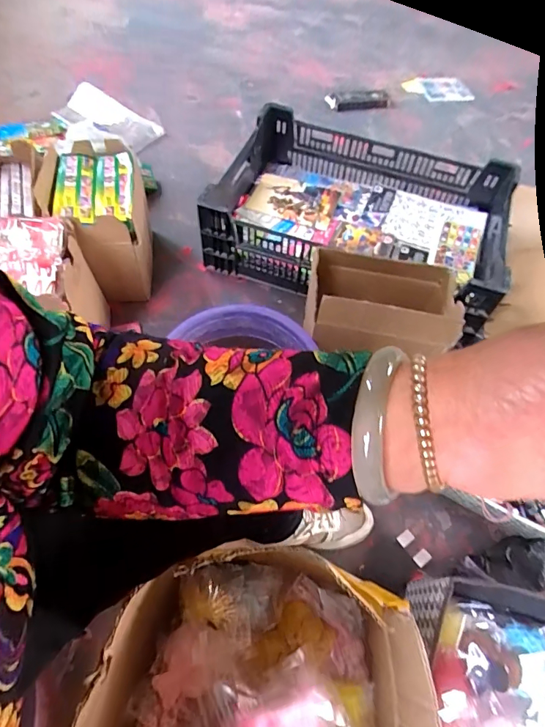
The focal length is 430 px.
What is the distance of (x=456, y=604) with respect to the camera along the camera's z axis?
581 mm

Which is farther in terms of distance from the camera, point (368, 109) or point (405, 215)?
point (368, 109)

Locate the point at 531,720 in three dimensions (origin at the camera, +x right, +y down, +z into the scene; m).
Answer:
(0.315, 0.434, 0.525)

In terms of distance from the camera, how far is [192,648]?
21.07 inches

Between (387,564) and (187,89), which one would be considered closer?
(387,564)

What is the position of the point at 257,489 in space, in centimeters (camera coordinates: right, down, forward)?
(-0.7, 6.2, 21.4)

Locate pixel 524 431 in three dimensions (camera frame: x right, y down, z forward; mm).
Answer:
(99, 27, 170)

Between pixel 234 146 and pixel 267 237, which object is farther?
pixel 234 146

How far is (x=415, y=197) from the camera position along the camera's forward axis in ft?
3.42

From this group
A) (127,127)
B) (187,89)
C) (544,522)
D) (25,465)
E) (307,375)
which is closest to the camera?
(307,375)

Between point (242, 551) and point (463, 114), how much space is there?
1467mm

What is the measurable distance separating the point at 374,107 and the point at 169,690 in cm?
151.9

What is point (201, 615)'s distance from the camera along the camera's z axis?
54.9 centimetres

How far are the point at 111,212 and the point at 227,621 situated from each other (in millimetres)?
694

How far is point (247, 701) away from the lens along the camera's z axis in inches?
14.98

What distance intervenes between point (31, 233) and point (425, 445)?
730 mm

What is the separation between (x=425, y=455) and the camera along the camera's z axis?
0.605ft

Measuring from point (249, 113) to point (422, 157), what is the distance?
638 millimetres

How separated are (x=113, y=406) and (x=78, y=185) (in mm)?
761

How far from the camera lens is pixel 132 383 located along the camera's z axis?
0.23m

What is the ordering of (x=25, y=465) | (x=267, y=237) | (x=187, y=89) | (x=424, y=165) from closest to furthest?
1. (x=25, y=465)
2. (x=267, y=237)
3. (x=424, y=165)
4. (x=187, y=89)

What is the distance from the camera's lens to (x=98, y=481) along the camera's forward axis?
0.23 meters

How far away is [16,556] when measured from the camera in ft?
0.72
